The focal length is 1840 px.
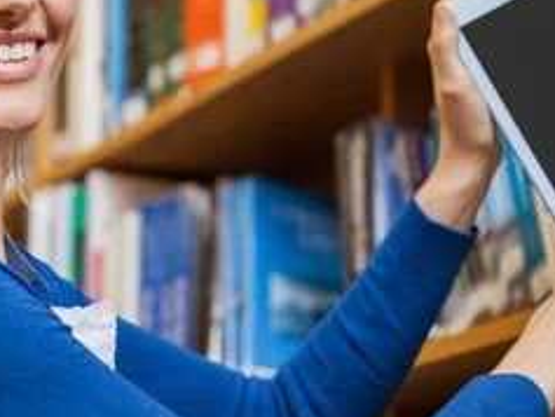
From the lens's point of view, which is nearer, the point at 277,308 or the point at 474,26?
the point at 474,26

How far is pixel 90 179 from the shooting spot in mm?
2539

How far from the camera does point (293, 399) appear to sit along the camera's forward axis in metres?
1.67

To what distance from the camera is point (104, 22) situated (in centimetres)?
260

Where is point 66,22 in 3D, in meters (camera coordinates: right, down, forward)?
(-0.17, -0.15, 1.48)

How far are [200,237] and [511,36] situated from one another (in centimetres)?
87

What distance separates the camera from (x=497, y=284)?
5.87 ft

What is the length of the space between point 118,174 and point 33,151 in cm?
27

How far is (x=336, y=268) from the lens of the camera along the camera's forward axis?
2269 mm

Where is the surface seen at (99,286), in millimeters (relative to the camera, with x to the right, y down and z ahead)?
(-242, 106, 2511)

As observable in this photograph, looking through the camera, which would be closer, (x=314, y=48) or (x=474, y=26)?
(x=474, y=26)

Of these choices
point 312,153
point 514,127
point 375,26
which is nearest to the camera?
point 514,127

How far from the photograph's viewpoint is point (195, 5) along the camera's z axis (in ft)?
7.70

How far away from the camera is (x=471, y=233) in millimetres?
1634

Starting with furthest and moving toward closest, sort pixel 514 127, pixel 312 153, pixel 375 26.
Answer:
pixel 312 153 → pixel 375 26 → pixel 514 127

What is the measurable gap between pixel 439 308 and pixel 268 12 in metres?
0.68

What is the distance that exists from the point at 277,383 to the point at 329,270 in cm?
58

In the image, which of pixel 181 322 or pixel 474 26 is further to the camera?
pixel 181 322

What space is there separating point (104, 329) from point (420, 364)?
0.48 meters

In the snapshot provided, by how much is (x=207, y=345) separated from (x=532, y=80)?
34.3 inches

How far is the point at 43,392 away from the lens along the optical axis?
1.18 m

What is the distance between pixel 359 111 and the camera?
7.65ft

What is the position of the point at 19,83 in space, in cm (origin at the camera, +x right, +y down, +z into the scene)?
(-20, -10, 141)
